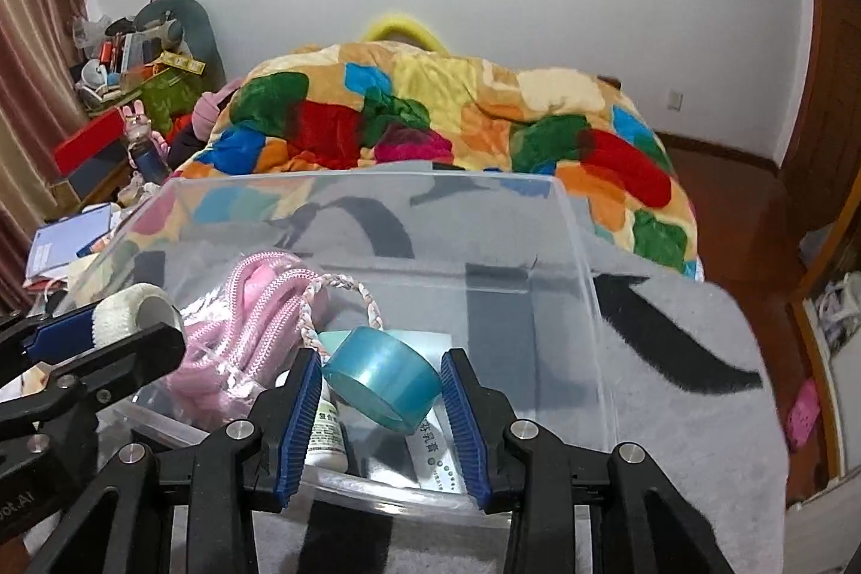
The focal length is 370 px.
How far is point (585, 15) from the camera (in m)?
1.076
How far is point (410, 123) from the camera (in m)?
0.658
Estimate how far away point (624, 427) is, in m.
0.141
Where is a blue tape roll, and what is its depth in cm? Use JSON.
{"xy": [376, 373], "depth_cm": 10.6}
